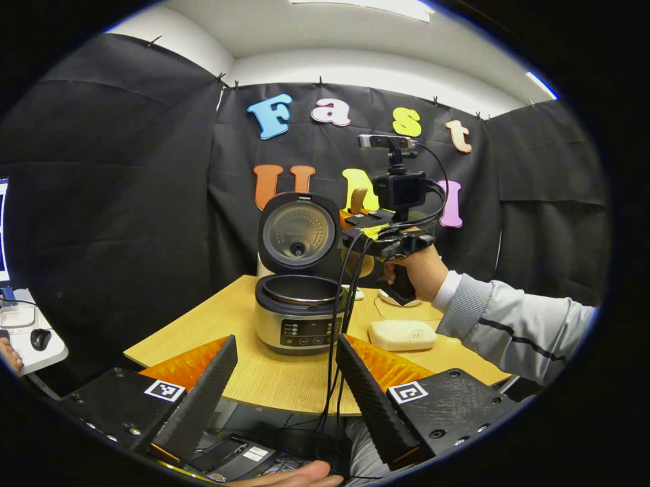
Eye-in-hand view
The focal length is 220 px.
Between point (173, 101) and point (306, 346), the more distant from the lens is point (173, 101).
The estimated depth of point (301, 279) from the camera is 57.9 centimeters.
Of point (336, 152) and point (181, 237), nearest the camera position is point (181, 237).
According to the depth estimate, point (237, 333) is 46.2 centimeters from the camera.
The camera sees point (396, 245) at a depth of 27.0 centimeters.
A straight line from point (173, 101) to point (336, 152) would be 89.1 centimeters long.
